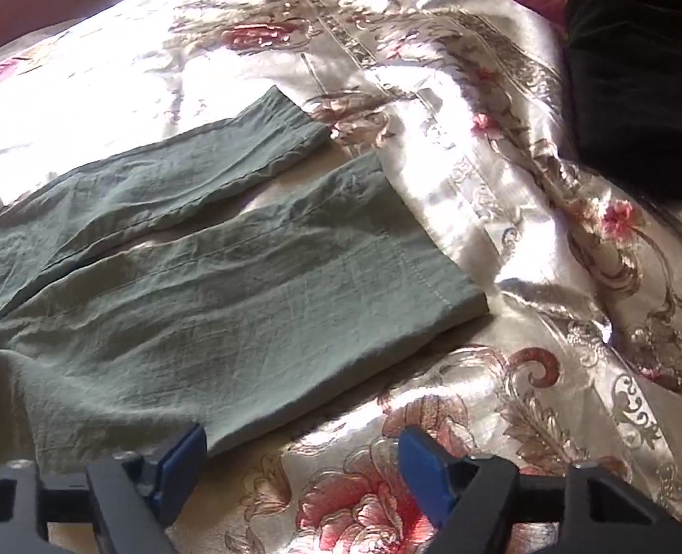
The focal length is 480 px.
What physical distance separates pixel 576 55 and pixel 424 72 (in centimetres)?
12.3

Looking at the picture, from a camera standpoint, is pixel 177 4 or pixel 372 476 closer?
pixel 372 476

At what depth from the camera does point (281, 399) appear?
20.2cm

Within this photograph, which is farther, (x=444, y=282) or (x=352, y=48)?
(x=352, y=48)

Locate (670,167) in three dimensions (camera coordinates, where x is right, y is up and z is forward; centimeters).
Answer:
(19.4, 6.8, 23.1)

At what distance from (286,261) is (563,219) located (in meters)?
0.147

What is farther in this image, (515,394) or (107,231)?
(107,231)

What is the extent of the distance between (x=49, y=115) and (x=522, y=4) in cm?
58.7

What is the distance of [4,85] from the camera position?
0.775 meters

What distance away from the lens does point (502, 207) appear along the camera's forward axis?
236mm

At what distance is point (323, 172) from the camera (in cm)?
31.1

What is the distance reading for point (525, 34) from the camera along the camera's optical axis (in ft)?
1.211

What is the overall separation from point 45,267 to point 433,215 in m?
0.252

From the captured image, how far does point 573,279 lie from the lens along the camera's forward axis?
192mm

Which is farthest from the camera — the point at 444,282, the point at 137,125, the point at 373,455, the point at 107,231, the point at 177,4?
the point at 177,4

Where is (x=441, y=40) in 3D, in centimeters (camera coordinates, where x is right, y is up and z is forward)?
(8.7, 20.1, 37.0)

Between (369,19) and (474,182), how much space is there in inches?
14.62

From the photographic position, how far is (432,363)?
200mm

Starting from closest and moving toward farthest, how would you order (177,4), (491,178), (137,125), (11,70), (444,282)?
(444,282)
(491,178)
(137,125)
(177,4)
(11,70)

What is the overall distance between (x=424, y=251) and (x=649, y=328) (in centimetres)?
11.8

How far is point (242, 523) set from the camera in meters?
0.175

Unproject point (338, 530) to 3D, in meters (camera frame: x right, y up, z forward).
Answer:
(0.000, -0.093, 0.161)

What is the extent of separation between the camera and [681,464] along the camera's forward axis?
12.3 cm
